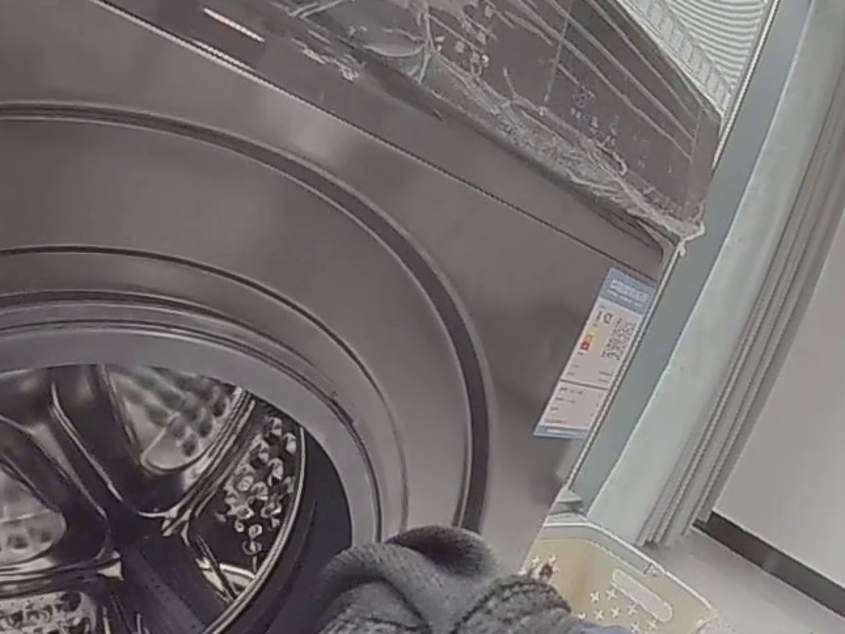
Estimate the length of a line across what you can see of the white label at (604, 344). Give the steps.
True span ≈ 11.1 cm
Opposite edges: (559, 438), (636, 278)
Apparent span = √((636 − 559)² + (438 − 278)²) = 178 px
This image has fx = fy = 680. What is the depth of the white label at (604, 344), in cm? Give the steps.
Distance = focal length × true span ÷ apparent span = 680 × 11.1 ÷ 178 = 42.4 cm
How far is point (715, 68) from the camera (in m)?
1.907
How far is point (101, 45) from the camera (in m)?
0.188
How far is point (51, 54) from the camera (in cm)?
18.0
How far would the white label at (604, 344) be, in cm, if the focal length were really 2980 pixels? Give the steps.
Distance = focal length × true span ÷ apparent span = 2980 × 11.1 ÷ 178 = 185.8 cm
